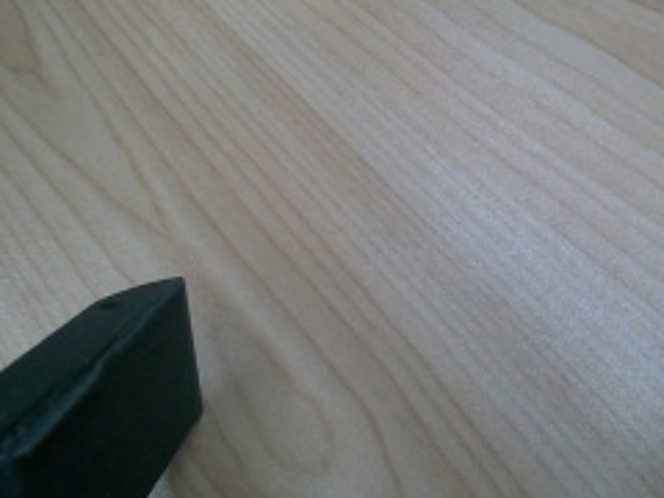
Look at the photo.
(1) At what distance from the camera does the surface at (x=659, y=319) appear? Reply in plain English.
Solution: The surface at (x=659, y=319) is at a depth of 9.9 centimeters.
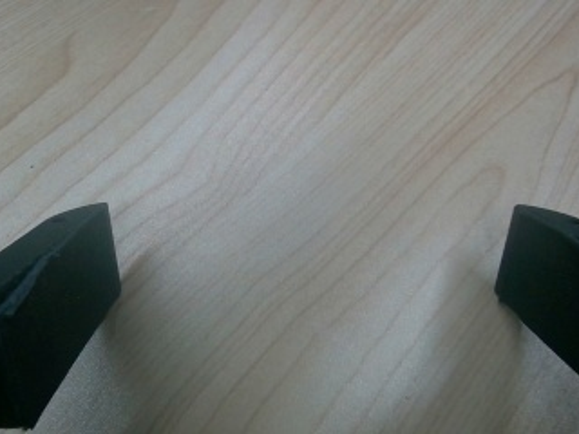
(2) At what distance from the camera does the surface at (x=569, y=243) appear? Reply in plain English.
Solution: The surface at (x=569, y=243) is at a depth of 8.0 centimeters.
